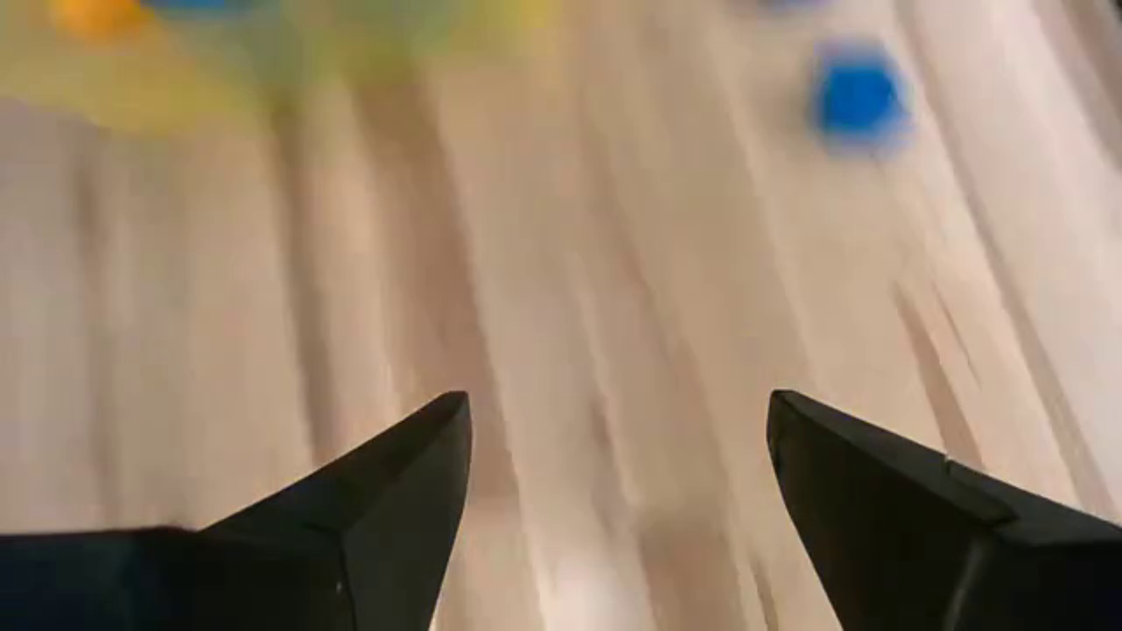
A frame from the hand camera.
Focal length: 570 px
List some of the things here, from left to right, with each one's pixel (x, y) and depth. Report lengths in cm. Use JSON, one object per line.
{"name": "yellow translucent bowl", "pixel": [170, 70], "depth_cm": 24.6}
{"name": "blue cube", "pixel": [859, 99], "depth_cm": 24.6}

